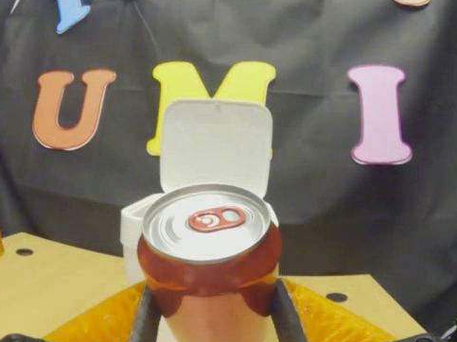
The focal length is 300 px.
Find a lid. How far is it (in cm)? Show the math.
Location: (214, 129)
Edge pixels: (162, 143), (270, 150)
Apparent size = √((270 − 162)² + (150 − 143)²) = 108 px
Real size ≈ 19.0 cm
Distance from the camera = focal length × real size / apparent size = 300 × 19.0 / 108 = 52.8 cm
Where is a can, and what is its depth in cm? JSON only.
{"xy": [209, 243], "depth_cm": 10.4}
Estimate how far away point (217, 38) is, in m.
0.847
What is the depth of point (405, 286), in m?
0.692
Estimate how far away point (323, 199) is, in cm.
74.9
